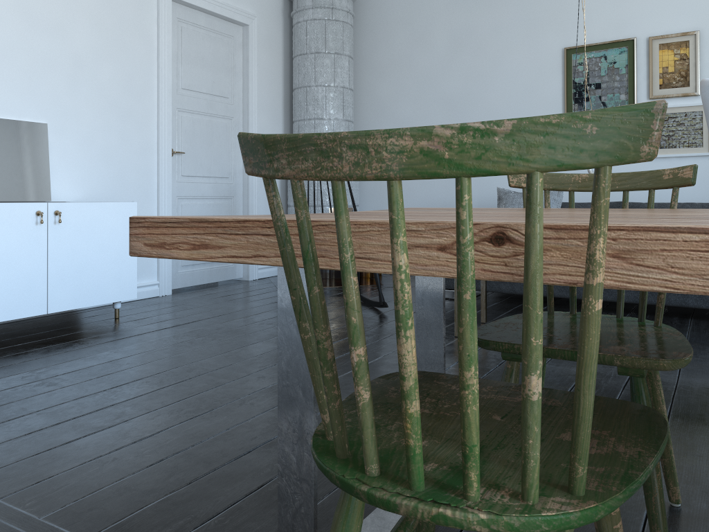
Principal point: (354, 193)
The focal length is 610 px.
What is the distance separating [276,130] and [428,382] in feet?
16.9

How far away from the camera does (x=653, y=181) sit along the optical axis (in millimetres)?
1531

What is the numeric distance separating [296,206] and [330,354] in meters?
0.17

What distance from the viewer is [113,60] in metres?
4.39

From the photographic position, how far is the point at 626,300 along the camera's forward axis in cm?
388

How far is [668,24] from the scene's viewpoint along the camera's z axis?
4799mm

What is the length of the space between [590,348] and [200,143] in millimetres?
4893

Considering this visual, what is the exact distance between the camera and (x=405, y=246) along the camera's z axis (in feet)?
1.95

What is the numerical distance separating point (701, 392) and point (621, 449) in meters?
1.96

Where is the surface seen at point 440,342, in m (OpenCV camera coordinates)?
(0.23, 0.39, 1.60)

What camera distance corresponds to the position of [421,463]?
62 cm

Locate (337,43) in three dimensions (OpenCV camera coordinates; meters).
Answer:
(-0.16, -1.43, 5.83)

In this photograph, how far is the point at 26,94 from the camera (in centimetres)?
383

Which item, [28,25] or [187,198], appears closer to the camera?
[28,25]

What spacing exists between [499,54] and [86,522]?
4950 millimetres

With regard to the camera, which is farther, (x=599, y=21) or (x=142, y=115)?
(x=599, y=21)

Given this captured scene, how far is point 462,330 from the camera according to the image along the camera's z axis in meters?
0.58

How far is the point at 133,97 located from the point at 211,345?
225 cm

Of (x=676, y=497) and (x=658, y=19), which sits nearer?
(x=676, y=497)

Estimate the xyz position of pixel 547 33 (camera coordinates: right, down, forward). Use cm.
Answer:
(167, -138, 528)

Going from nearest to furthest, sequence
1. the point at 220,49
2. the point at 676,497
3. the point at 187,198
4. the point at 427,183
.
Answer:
the point at 676,497 → the point at 187,198 → the point at 220,49 → the point at 427,183

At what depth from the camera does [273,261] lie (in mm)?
806

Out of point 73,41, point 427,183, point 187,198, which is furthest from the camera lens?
point 427,183
